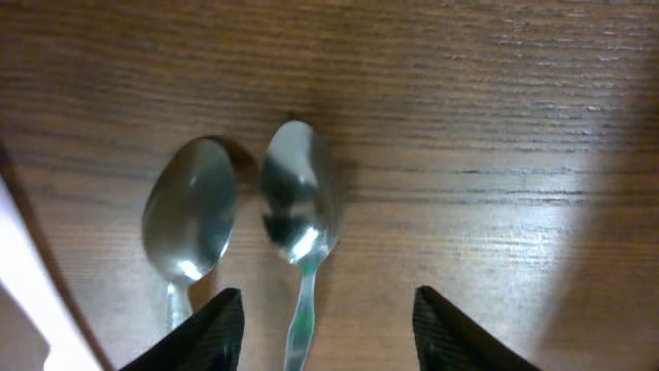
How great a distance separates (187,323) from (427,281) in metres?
0.090

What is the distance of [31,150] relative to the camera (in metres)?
0.103

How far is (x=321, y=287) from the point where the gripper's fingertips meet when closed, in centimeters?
3.5

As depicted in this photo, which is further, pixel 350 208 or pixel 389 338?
pixel 389 338

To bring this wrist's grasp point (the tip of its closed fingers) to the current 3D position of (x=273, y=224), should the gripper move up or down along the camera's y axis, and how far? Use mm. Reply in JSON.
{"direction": "up", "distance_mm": 23}

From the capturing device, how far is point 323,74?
0.095m

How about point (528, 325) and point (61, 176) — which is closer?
point (61, 176)

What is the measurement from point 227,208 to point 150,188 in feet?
0.098

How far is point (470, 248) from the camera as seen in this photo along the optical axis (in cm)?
12.2

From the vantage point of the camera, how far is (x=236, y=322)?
9.0 cm

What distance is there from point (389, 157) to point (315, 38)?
41 millimetres

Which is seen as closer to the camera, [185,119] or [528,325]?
[185,119]

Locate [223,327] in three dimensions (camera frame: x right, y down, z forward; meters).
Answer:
(-0.025, 0.033, 0.079)

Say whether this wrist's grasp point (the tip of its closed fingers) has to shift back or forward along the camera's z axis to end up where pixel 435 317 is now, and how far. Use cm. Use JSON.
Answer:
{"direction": "back", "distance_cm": 1.9}

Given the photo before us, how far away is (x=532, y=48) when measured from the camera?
0.092m

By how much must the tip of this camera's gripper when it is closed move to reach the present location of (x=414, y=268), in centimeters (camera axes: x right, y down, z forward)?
(3.2, -0.3, 3.1)

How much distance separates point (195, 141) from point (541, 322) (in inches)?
6.05

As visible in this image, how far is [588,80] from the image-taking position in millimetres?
96

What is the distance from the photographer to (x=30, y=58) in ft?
0.299

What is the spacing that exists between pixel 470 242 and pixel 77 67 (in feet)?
0.445

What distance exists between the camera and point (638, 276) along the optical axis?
0.130 metres

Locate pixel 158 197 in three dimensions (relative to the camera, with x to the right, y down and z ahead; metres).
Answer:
(-0.055, 0.004, 0.105)

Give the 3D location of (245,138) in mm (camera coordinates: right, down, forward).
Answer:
(-26, -15, 103)

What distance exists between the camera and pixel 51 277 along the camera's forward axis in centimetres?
12.5

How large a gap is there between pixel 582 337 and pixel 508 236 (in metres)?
0.071
